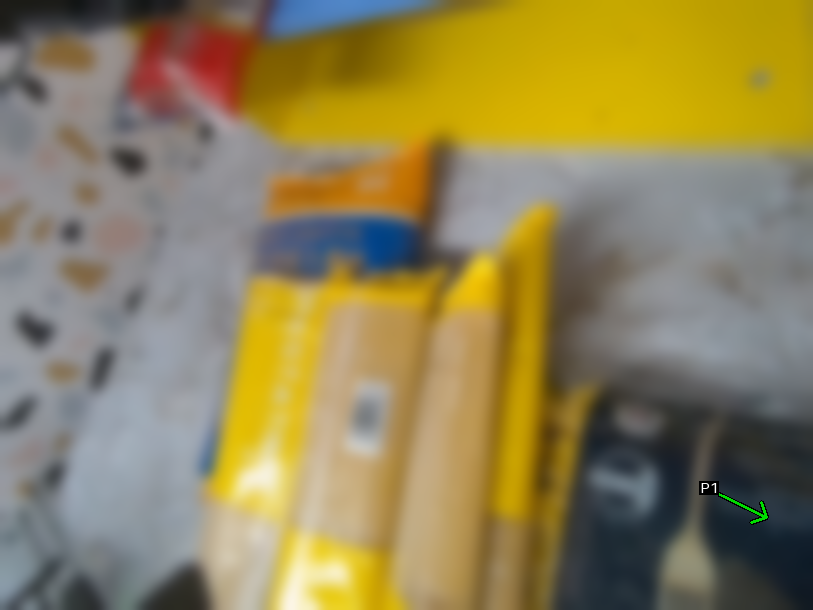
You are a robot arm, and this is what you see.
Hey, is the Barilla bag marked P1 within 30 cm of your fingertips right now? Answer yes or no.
yes
